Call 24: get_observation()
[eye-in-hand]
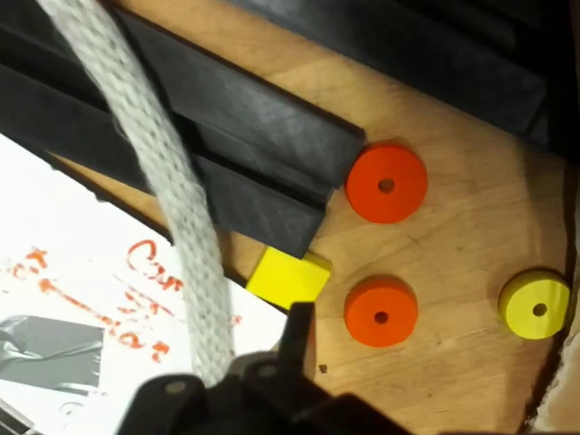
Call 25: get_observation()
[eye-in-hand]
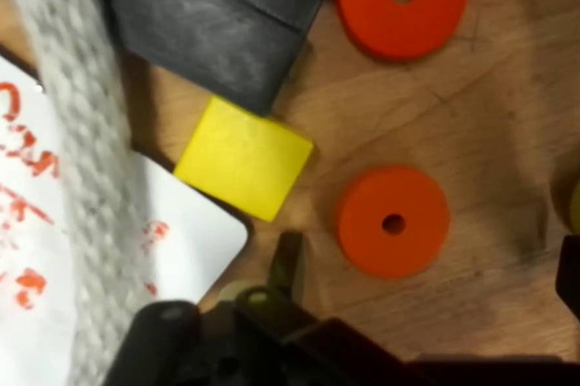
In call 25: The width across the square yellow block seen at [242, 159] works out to 0.03 metres.
